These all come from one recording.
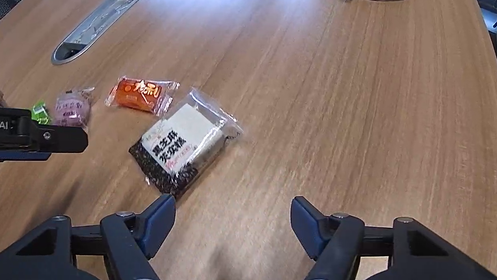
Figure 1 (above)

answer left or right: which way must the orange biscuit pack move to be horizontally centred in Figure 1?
right
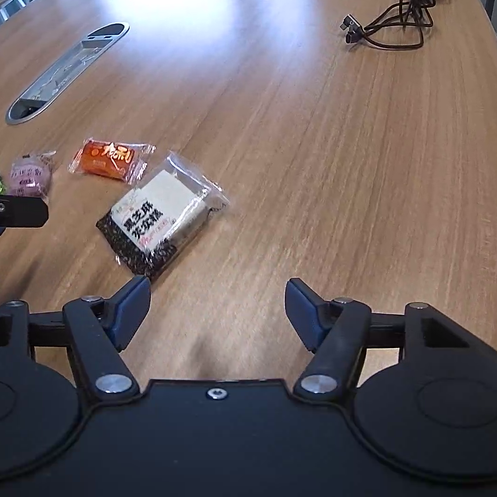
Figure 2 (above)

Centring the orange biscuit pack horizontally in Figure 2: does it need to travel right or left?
right
